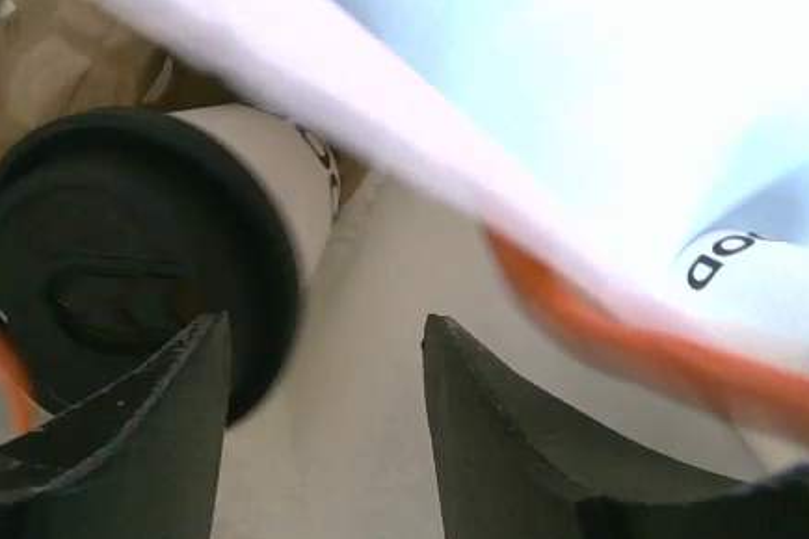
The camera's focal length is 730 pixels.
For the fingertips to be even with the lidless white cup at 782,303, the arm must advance 9.1 centimeters.
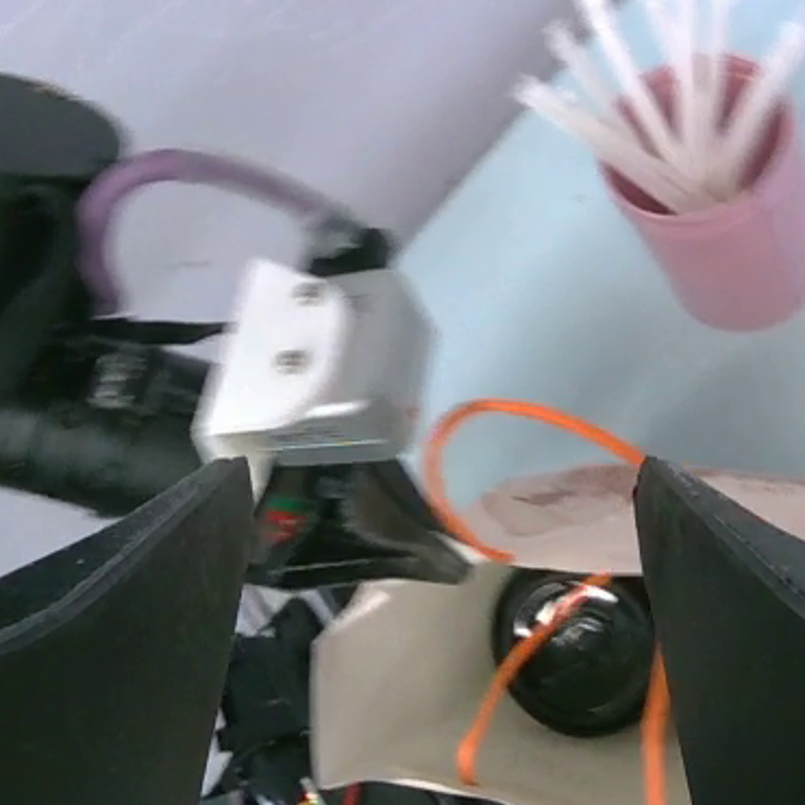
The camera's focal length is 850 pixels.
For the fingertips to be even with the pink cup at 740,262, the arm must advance 27.4 centimeters.
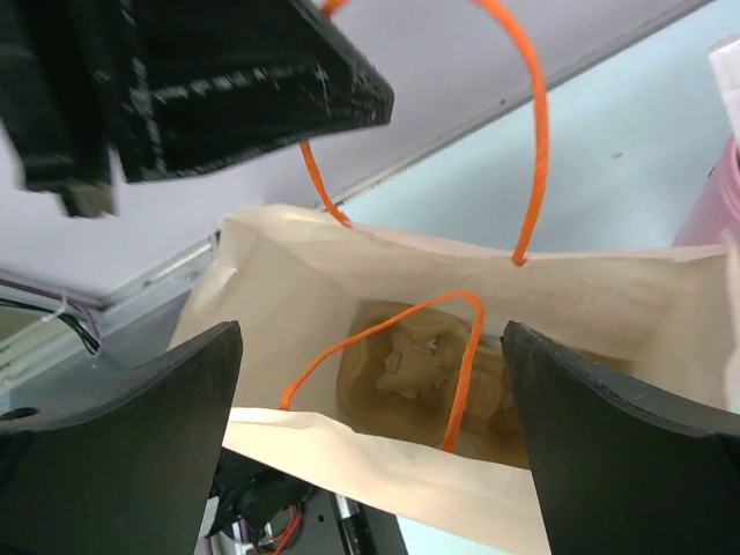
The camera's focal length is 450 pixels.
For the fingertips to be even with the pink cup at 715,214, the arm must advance 12.2 centimeters.
